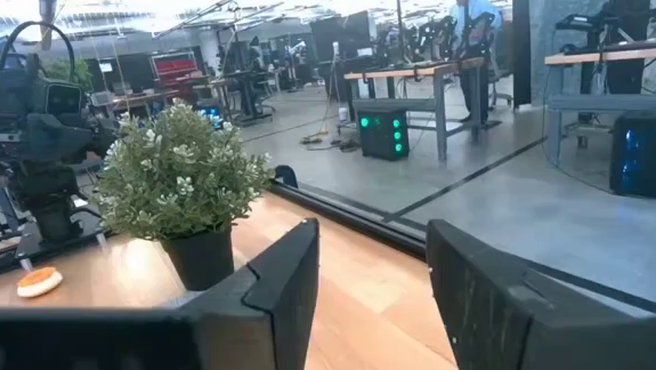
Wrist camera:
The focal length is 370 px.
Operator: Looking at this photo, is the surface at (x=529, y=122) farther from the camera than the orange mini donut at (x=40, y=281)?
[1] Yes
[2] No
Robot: [1] Yes
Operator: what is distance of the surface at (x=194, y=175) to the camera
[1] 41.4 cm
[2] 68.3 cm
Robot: [1] 41.4 cm
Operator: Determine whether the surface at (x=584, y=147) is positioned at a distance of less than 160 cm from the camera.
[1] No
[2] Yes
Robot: [1] No
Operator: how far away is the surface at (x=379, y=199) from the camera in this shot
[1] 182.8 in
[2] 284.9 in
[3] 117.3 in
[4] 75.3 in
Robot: [3] 117.3 in
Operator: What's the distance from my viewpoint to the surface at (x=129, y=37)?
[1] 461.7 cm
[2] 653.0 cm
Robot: [1] 461.7 cm
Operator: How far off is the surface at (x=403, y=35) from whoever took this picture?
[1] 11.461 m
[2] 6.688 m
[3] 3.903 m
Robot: [3] 3.903 m
